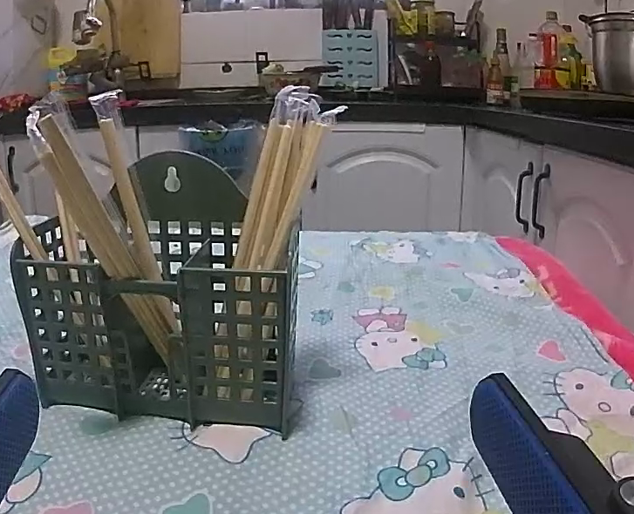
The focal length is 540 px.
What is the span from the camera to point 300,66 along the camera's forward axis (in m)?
1.729

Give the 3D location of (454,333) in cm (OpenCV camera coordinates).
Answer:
(11.8, 6.5, 44.2)

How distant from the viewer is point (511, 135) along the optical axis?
967 millimetres

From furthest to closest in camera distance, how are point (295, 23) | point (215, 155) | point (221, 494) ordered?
point (295, 23) > point (215, 155) > point (221, 494)

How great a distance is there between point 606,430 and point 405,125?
105.7 centimetres

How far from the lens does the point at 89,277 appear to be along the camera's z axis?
29.2cm

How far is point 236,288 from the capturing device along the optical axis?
11.35 inches

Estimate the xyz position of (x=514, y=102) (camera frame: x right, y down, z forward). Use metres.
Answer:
(0.656, -0.492, 1.614)

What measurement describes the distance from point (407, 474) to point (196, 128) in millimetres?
1102

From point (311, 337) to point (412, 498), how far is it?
20.0 cm

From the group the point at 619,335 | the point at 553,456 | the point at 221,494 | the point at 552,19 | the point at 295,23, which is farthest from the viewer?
the point at 295,23

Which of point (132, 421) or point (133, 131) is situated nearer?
point (132, 421)

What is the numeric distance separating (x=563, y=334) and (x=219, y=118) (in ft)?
3.357

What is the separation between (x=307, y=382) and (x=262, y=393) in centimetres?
6.8

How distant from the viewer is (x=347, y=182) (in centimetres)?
129.8

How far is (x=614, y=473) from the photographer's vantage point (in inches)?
10.17

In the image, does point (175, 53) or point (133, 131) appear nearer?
point (133, 131)

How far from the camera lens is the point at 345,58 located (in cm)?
170.6

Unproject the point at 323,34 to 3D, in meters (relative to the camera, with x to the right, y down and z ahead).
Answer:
(0.033, -0.748, 1.700)

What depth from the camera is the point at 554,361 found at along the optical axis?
381mm

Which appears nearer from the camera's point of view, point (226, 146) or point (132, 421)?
point (132, 421)

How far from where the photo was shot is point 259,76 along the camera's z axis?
170.3 centimetres

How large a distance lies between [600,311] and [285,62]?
4.907ft
